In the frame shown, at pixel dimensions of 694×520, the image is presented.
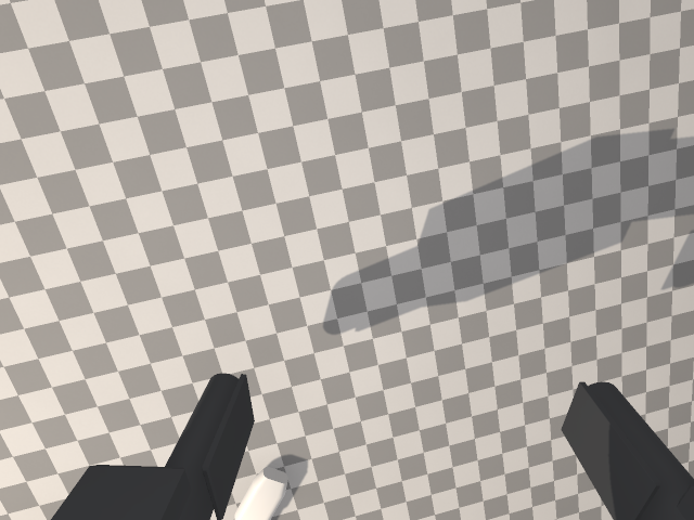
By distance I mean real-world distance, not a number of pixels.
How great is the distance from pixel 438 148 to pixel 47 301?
0.485 ft

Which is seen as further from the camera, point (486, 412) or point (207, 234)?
point (486, 412)

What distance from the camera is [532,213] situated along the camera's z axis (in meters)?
0.136

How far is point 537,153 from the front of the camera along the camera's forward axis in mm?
131

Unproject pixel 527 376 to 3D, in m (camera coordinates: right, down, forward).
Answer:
(0.079, 0.051, 0.153)

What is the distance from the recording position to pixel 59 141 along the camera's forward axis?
0.366 feet

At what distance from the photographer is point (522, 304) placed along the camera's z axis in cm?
14.5

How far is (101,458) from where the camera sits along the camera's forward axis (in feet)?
0.453

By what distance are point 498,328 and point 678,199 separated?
89 mm

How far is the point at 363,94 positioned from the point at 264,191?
4.7 centimetres

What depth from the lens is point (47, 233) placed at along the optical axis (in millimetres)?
117

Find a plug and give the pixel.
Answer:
(262, 495)

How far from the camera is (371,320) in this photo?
0.138 metres

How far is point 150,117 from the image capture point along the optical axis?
0.113 meters

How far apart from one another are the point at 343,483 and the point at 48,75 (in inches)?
7.29

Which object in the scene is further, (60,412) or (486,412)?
(486,412)

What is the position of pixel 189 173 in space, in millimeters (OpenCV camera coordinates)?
(-53, -29, 118)
